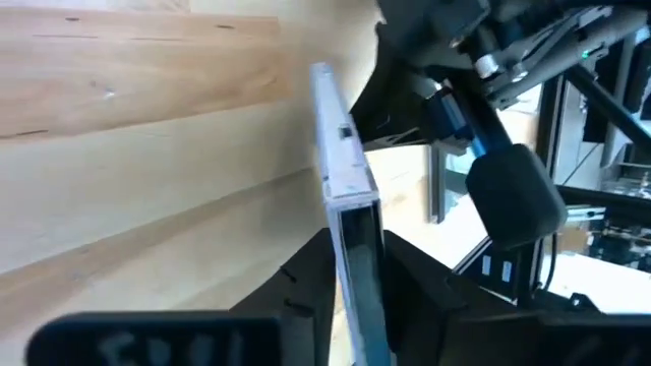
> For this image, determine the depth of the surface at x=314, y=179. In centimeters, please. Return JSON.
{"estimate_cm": 23.0}
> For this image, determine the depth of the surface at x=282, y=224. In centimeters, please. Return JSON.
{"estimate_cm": 21.8}
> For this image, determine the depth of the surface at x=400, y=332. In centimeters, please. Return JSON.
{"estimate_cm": 8.0}
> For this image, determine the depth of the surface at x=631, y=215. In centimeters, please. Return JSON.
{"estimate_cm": 50.6}
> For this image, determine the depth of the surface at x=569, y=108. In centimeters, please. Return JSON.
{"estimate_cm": 59.8}
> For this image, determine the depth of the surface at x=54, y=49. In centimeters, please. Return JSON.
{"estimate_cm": 12.3}
